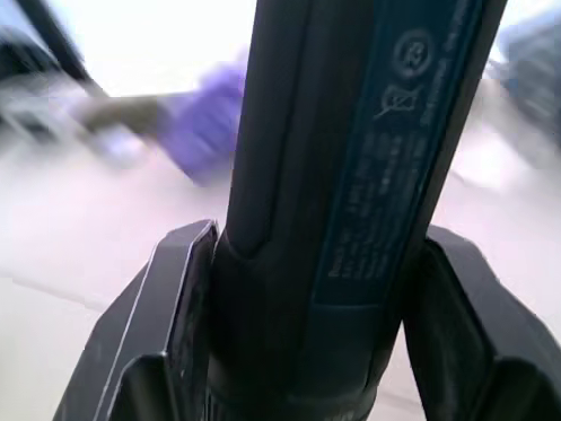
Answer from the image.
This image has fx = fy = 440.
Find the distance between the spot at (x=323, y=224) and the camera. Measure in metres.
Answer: about 0.062 m
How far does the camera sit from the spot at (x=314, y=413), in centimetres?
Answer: about 7.7 cm
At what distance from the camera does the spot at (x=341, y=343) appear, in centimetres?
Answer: about 7.2 cm
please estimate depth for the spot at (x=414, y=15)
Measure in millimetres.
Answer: about 54 mm
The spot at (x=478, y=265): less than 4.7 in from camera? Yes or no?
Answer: yes
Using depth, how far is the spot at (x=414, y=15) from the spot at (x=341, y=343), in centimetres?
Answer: about 4.9 cm
